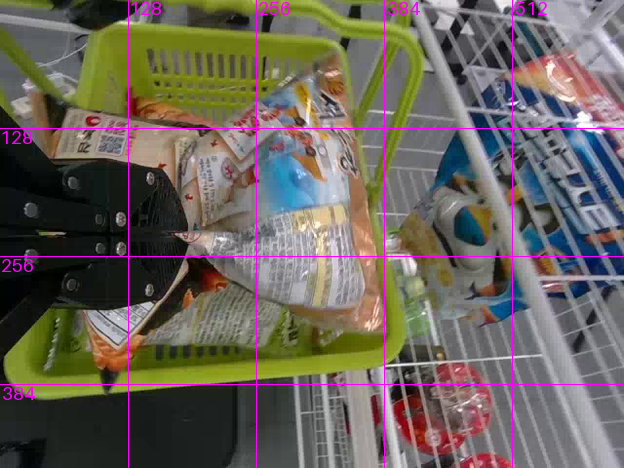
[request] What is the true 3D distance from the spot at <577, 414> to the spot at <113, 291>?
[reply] 24.3 centimetres
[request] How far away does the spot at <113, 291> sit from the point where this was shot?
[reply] 12.7 centimetres
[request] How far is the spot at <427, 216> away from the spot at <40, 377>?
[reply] 45.8 centimetres
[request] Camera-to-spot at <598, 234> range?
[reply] 37.3 centimetres
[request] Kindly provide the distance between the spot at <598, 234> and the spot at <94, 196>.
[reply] 43.0 centimetres
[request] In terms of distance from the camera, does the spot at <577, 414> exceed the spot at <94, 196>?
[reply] yes
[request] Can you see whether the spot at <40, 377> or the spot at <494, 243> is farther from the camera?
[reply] the spot at <494, 243>
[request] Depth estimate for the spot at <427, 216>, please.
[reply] 53.7 centimetres
